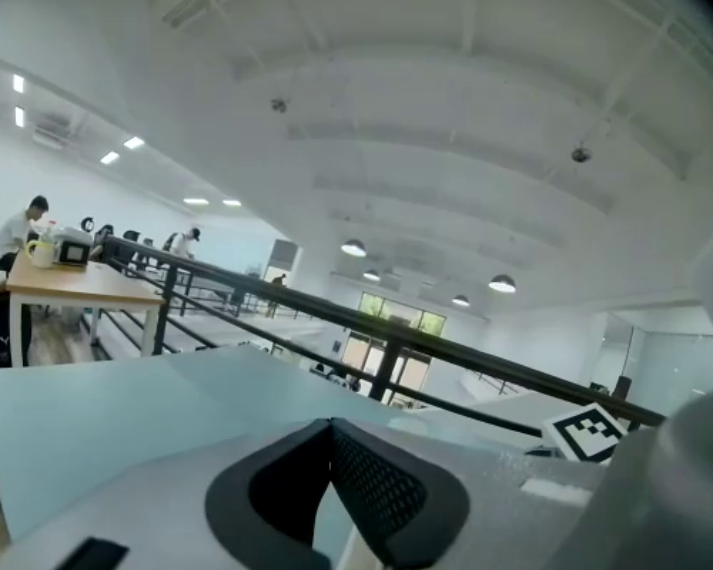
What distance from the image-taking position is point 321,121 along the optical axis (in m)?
3.007

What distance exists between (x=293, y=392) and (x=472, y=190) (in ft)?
13.434

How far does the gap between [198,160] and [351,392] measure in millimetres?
3398

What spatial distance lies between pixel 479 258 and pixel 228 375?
5542 mm

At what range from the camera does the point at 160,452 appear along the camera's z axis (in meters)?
0.180

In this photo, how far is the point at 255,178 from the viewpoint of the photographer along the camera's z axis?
3.333 meters

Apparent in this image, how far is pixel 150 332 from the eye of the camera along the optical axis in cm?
88.3

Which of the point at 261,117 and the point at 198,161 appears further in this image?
the point at 261,117

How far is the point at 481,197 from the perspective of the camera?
3.459m

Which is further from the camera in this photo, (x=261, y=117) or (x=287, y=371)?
(x=261, y=117)

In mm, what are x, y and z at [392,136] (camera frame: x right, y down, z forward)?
(587, -2276, 2995)

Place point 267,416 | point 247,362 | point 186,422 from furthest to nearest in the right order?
point 247,362 > point 267,416 > point 186,422

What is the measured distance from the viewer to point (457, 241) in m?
4.774

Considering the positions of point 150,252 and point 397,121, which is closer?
point 150,252

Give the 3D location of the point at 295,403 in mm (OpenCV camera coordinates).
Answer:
(-155, 311, 494)

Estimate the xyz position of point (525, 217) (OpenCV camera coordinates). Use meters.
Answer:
(3.041, -1.265, 3.372)

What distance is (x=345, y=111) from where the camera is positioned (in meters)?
2.764

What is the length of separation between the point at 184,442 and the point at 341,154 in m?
4.305

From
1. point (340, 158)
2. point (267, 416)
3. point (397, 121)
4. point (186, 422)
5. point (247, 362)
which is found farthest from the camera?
point (340, 158)

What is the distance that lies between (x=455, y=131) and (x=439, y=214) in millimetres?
1857

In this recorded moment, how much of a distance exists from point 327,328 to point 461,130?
653.8 centimetres

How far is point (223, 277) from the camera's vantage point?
0.999 meters

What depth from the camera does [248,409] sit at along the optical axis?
392 millimetres
